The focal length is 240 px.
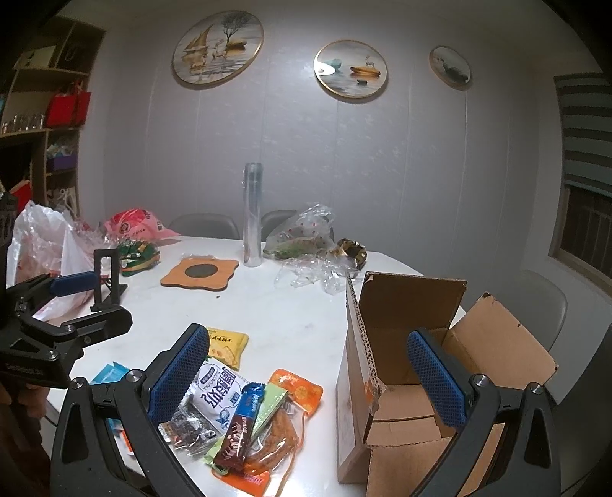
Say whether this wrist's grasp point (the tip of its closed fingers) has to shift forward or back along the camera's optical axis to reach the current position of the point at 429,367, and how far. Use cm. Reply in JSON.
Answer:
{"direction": "back", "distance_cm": 4.4}

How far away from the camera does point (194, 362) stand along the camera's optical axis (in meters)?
0.09

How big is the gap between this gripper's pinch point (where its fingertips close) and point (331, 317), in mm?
360

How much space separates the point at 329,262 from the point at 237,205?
0.83 m

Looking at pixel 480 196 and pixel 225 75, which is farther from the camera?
pixel 480 196

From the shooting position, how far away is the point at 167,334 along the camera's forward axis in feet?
1.19

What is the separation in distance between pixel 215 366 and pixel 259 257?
0.46 meters

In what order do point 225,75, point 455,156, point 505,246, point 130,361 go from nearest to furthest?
point 130,361 < point 225,75 < point 455,156 < point 505,246

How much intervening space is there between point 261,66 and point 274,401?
1.45 m

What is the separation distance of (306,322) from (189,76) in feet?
4.88

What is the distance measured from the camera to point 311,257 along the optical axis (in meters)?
0.67

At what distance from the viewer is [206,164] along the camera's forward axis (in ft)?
3.87

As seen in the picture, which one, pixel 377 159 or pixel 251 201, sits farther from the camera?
pixel 377 159

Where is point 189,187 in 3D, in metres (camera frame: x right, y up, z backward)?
(-0.691, 0.434, -1.229)

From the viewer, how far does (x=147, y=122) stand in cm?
105.8

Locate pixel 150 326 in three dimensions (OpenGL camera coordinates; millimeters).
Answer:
(-304, -127, -373)

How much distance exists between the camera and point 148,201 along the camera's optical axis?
125.7 cm

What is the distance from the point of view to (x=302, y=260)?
0.66 meters

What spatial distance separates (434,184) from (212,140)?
4.259ft

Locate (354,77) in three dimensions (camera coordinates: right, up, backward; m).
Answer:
(0.256, 0.978, -0.950)

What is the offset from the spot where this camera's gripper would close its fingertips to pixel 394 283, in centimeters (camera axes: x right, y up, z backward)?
(9.3, 1.3, -10.8)

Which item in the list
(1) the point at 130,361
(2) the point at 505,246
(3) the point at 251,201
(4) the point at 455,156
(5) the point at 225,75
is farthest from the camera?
(2) the point at 505,246

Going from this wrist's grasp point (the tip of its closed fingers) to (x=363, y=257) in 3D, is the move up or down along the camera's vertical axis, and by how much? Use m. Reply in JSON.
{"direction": "up", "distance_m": 0.046}

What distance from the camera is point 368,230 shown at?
1.29m

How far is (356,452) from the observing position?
0.436 feet

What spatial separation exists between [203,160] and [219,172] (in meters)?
0.13

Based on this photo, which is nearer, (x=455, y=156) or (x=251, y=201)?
(x=251, y=201)
